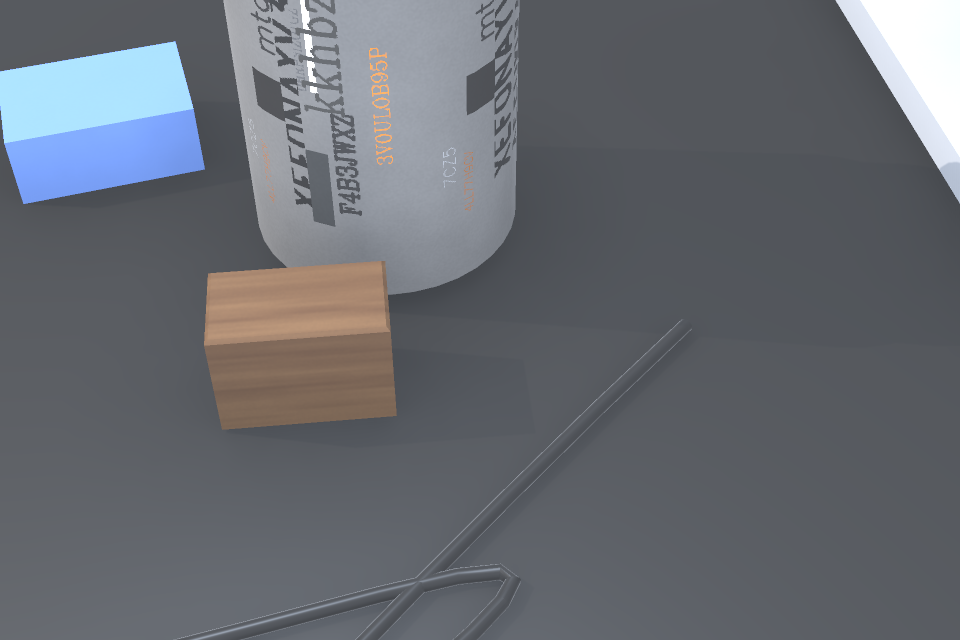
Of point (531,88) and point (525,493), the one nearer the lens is point (525,493).
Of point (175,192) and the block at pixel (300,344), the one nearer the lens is the block at pixel (300,344).
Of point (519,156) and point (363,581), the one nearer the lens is point (363,581).
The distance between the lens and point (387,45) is twenty-nine centimetres.
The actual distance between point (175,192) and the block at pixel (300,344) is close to ten centimetres.
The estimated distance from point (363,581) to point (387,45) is twelve centimetres.
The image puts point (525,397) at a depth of thirty-three centimetres.
